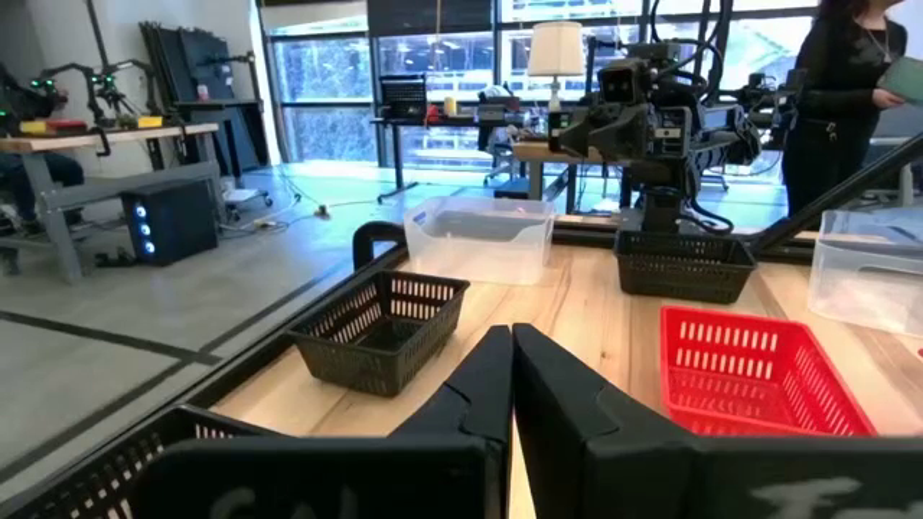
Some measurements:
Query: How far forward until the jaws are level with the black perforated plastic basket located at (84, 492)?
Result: Around 0.113 m forward.
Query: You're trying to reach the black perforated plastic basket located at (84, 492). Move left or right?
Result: Left, no doubt.
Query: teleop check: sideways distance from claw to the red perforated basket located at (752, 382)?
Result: Approximately 0.235 m to the right.
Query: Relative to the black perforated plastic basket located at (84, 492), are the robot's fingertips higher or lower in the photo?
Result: In the photo, the robot's fingertips appear higher than the black perforated plastic basket located at (84, 492).
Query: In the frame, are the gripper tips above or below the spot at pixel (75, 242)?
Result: The gripper tips appear below the spot at pixel (75, 242) in the frame.
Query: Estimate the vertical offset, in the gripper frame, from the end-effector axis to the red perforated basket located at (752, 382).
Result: The up/down offset of the red perforated basket located at (752, 382) from the tool axis, in the tool frame, is 0.177 m down.
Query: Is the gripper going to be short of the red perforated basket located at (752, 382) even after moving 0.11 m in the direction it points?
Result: yes
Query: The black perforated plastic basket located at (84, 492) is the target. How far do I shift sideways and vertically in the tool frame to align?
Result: You'd move 0.236 m to the left and 0.165 m down.
